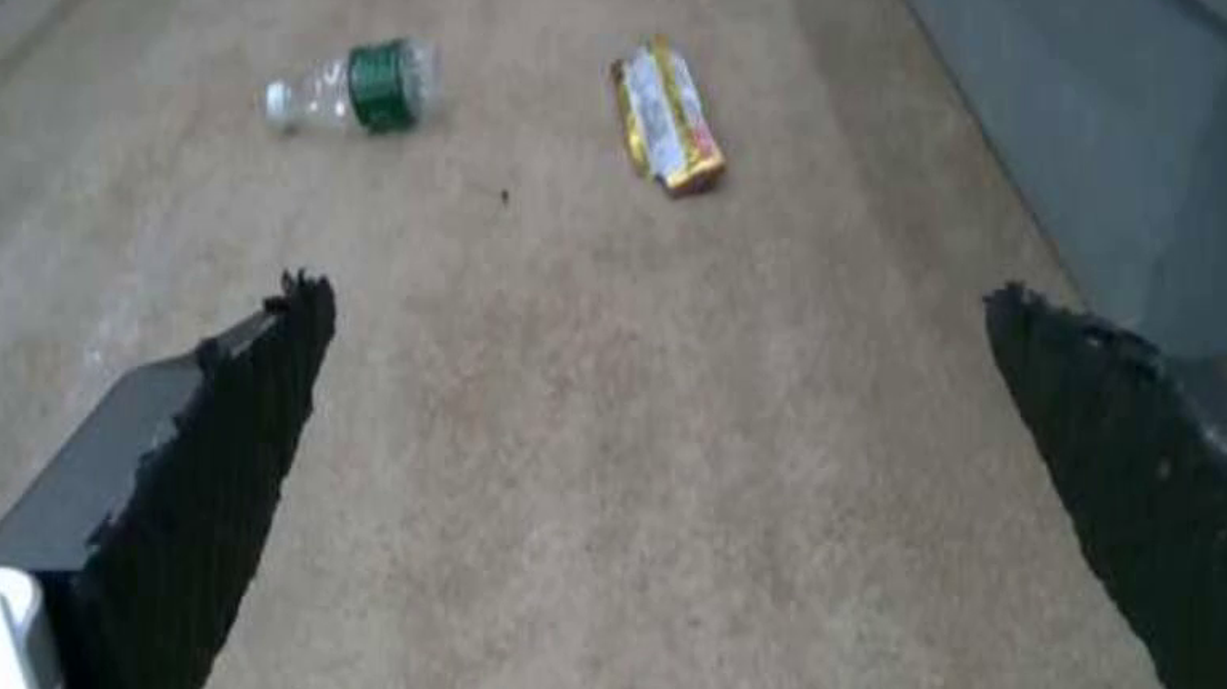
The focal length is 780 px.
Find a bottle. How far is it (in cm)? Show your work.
Position in the image: (383, 88)
Edge pixels: (261, 104), (436, 79)
Size in the image = √((436 − 261)² + (104 − 79)²) = 177 px
Real size ≈ 17.8 cm
Distance = focal length × real size ÷ size in the image = 780 × 17.8 ÷ 177 = 78.4 cm
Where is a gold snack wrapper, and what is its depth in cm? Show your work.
Position in the image: (671, 139)
Edge pixels: (626, 133), (700, 104)
Size in the image = √((700 − 626)² + (133 − 104)²) = 79 px
Real size ≈ 7.1 cm
Distance = focal length × real size ÷ size in the image = 780 × 7.1 ÷ 79 = 70.1 cm
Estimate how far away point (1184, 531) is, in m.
0.09
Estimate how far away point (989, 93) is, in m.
0.67
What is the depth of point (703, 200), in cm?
66.6
